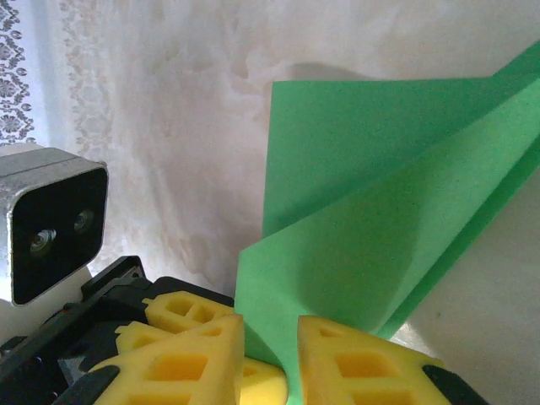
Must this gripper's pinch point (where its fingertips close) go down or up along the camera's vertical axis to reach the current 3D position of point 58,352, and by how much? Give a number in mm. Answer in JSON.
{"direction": "down", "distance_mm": 17}

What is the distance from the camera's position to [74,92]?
1.894 feet

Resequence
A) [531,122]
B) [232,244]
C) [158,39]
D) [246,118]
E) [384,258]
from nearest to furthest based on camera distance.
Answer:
[531,122] < [384,258] < [246,118] < [232,244] < [158,39]

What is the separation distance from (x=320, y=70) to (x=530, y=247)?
75 mm

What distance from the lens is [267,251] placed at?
0.104 metres

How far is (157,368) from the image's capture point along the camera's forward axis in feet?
0.221

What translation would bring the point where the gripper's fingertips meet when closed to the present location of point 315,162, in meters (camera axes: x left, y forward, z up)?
(-0.014, 0.015, 0.050)

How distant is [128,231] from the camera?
30.8cm

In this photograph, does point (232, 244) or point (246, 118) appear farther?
point (232, 244)

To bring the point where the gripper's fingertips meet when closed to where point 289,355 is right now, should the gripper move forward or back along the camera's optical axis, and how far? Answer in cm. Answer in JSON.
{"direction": "forward", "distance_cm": 2.2}

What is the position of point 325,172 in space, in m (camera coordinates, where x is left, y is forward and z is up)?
(-0.017, 0.105, 0.011)

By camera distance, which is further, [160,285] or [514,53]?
[160,285]

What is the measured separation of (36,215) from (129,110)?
0.181 metres

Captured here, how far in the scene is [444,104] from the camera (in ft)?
0.249

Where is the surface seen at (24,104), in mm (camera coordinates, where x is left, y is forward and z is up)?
(441, 588, 183)

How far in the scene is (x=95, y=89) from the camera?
1.114 feet

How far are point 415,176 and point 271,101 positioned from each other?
0.067 metres

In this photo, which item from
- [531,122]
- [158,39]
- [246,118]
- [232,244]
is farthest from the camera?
[158,39]

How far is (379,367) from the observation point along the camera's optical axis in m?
0.069

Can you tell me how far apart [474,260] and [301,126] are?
6.4cm

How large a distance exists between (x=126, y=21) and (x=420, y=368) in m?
0.278

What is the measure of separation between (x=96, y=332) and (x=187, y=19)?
0.500 ft

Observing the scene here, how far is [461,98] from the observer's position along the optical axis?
0.073 m

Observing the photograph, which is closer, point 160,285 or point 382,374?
point 382,374

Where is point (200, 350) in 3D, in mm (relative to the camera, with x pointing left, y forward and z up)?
(15, 70, -30)

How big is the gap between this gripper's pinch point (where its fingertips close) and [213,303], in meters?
0.056

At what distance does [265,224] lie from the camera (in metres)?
0.136
